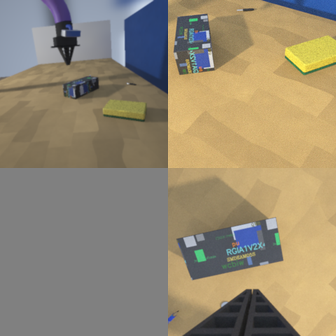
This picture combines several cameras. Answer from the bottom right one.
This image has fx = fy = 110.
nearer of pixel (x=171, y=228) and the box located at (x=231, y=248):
box located at (x=231, y=248)
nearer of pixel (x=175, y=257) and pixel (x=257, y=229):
pixel (x=257, y=229)
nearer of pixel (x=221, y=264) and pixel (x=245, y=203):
pixel (x=221, y=264)
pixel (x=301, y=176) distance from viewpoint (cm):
21.3
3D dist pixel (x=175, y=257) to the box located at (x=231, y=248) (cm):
14.2
